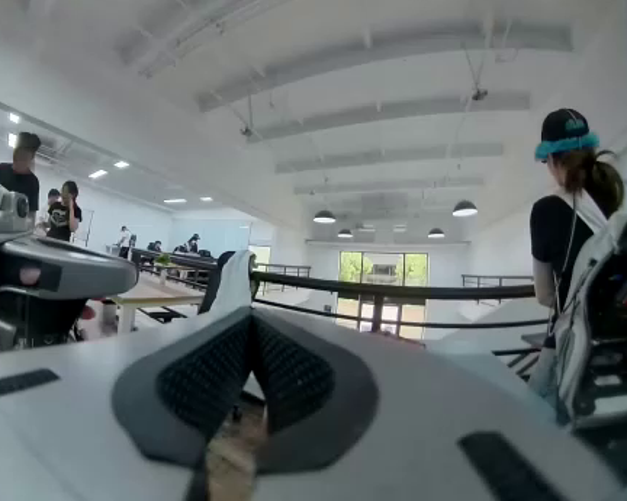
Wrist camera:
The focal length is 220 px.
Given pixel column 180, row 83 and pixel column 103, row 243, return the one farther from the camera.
pixel column 103, row 243

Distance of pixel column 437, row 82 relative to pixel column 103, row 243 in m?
8.31

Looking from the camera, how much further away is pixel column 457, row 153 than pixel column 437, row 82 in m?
1.70

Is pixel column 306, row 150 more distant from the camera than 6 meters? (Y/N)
N

